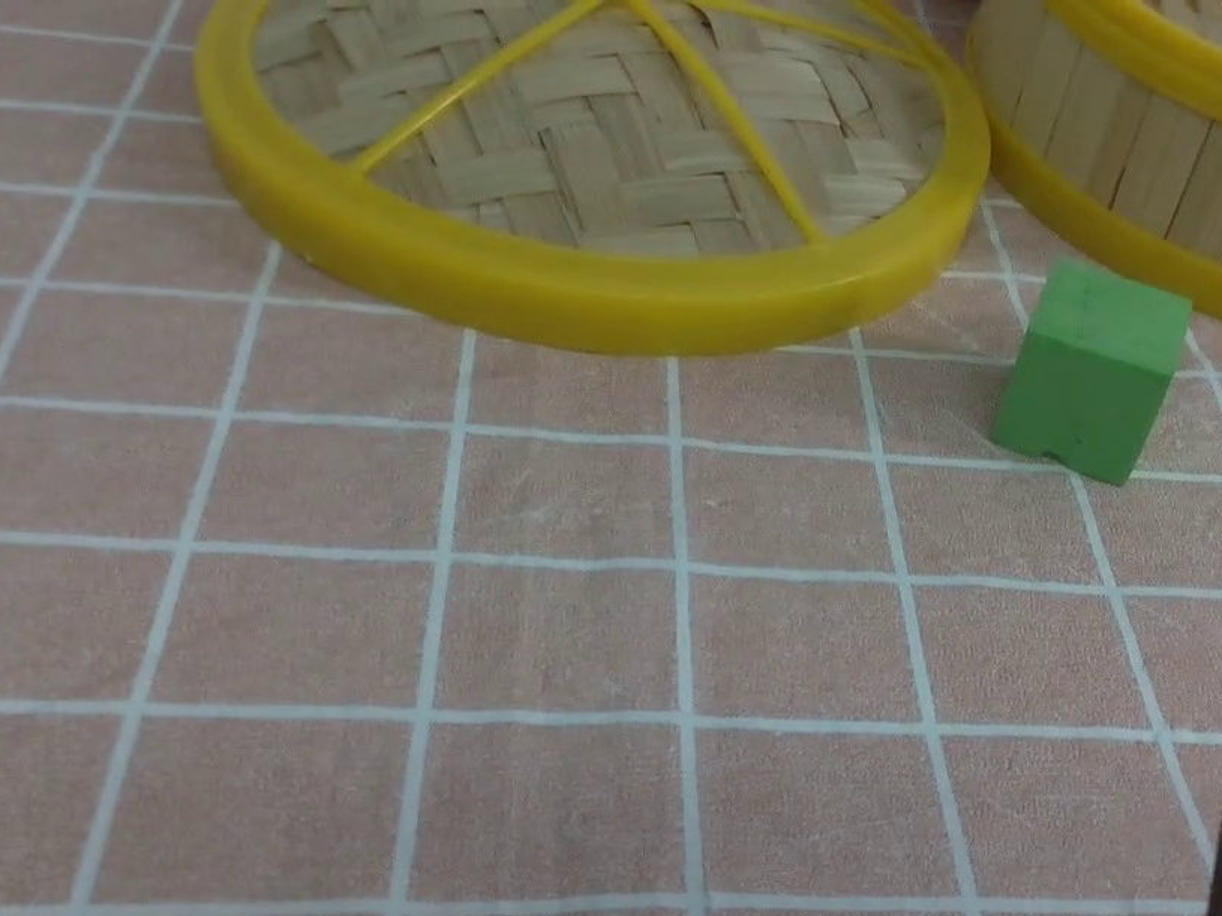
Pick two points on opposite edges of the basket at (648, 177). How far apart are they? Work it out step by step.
Actual size ≈ 20.8 cm
Opposite edges: (225, 176), (984, 176)
Size in pixels = 984 − 225 = 759 px
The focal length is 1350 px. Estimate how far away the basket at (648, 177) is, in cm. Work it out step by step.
Depth = focal length × actual size ÷ size in pixels = 1350 × 20.8 ÷ 759 = 37.0 cm
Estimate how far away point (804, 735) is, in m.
0.259
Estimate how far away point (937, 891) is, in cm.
23.9
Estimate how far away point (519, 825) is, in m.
0.235
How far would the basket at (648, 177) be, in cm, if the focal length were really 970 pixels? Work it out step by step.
Depth = focal length × actual size ÷ size in pixels = 970 × 20.8 ÷ 759 = 26.6 cm
